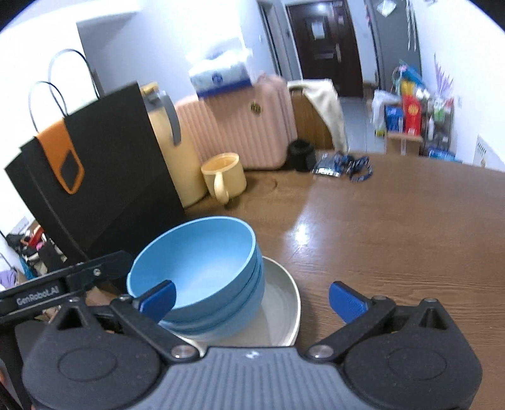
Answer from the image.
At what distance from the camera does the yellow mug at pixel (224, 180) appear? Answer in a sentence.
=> The yellow mug at pixel (224, 180) is at a depth of 525 mm.
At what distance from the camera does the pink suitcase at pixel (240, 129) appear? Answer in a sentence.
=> The pink suitcase at pixel (240, 129) is at a depth of 548 mm.
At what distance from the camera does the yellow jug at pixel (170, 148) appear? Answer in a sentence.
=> The yellow jug at pixel (170, 148) is at a depth of 479 mm.
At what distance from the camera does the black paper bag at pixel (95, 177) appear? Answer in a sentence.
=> The black paper bag at pixel (95, 177) is at a depth of 312 mm.
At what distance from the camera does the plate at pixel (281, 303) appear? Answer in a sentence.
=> The plate at pixel (281, 303) is at a depth of 296 mm.
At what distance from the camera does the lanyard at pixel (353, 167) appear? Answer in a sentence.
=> The lanyard at pixel (353, 167) is at a depth of 513 mm.
